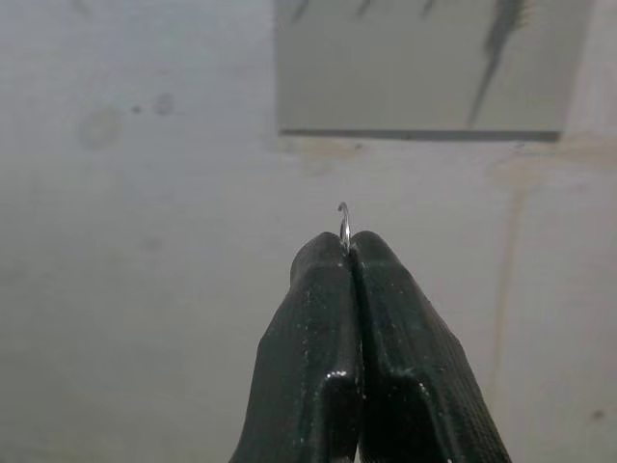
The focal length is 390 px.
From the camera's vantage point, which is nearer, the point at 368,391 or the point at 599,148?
the point at 368,391

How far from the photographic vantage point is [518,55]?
1.249ft

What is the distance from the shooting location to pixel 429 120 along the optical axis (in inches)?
16.54

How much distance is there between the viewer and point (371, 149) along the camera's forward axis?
1.463 feet

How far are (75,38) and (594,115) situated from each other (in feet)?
1.89

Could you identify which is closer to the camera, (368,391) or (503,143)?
(368,391)

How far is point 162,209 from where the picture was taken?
0.53 m

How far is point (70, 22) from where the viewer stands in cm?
46.1

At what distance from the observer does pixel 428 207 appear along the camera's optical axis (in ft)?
1.50

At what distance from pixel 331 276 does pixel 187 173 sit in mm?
467

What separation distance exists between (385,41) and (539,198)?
0.779 feet

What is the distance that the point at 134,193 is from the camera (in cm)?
53.4

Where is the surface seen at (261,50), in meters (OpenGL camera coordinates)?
(-0.050, 0.190, -0.429)

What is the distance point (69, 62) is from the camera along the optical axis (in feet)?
1.58

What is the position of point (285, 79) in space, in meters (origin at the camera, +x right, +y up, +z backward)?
(-0.024, 0.161, -0.435)

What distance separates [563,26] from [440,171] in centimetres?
17.0

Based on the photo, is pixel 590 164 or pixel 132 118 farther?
pixel 132 118
